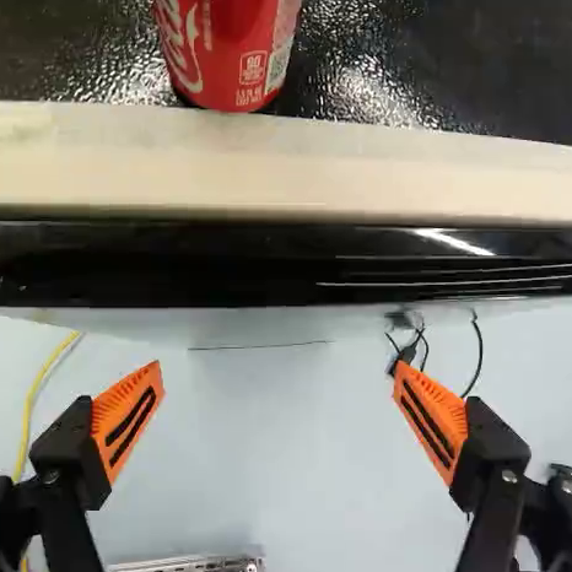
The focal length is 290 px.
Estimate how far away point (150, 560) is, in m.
0.73
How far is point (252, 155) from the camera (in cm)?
15.0
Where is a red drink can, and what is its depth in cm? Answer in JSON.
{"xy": [232, 52], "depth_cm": 11.9}
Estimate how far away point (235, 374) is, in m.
0.90
